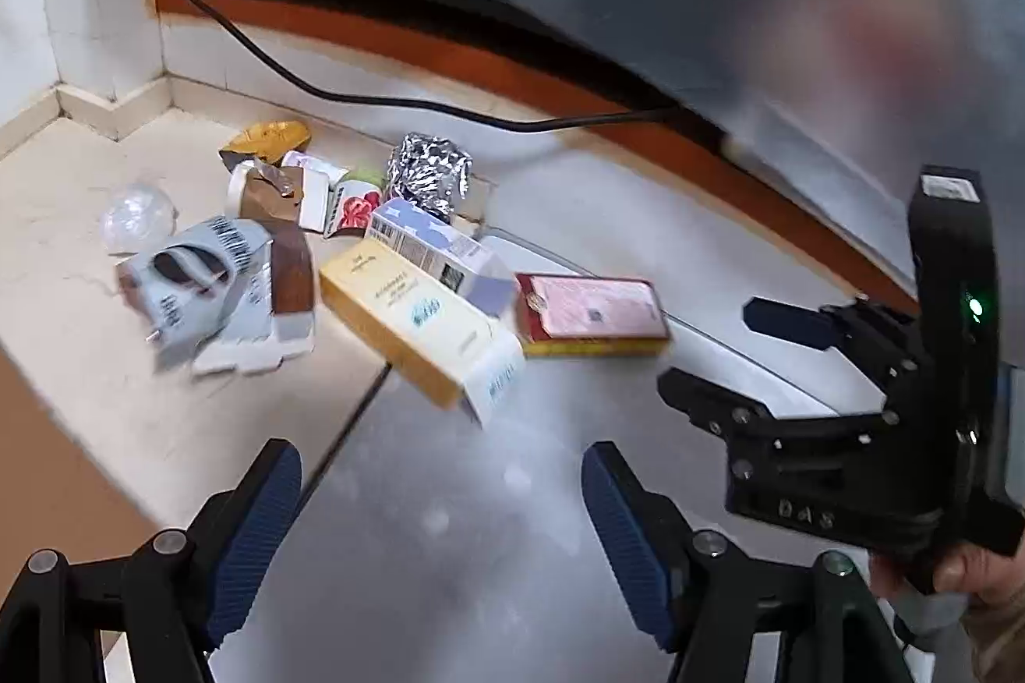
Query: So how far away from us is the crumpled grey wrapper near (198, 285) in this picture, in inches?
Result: 10 inches
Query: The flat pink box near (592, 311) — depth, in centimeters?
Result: 37 centimeters
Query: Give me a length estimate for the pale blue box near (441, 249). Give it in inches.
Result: 5 inches
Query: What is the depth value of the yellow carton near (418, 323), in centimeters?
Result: 31 centimeters
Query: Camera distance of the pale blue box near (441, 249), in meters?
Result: 0.34 meters
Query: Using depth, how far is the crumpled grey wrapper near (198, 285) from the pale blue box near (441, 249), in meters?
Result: 0.17 meters
